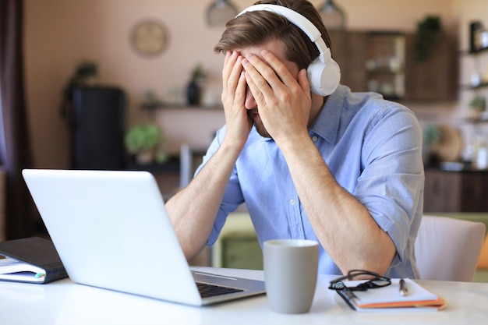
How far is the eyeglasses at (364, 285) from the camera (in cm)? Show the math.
Endpoints: (330, 281), (391, 281)
Physical size ≈ 10.0 cm
Size in pixels = 391 − 330 = 61 px
Focal length ≈ 640 px
Distance from the camera = focal length × physical size ÷ size in pixels = 640 × 10.0 ÷ 61 = 104.9 cm
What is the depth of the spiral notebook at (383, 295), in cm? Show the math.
Endpoints: (340, 296), (436, 294)
Physical size ≈ 14.5 cm
Size in pixels = √((436 − 340)² + (296 − 294)²) = 96 px
Distance from the camera = focal length × physical size ÷ size in pixels = 640 × 14.5 ÷ 96 = 96.7 cm
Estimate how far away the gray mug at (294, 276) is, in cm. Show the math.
Endpoints: (290, 239), (290, 314)
Physical size ≈ 10.9 cm
Size in pixels = 314 − 239 = 75 px
Distance from the camera = focal length × physical size ÷ size in pixels = 640 × 10.9 ÷ 75 = 93.0 cm
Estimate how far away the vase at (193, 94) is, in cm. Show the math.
Endpoints: (193, 80), (193, 106)
Physical size ≈ 27.7 cm
Size in pixels = 106 − 80 = 26 px
Distance from the camera = focal length × physical size ÷ size in pixels = 640 × 27.7 ÷ 26 = 681.8 cm
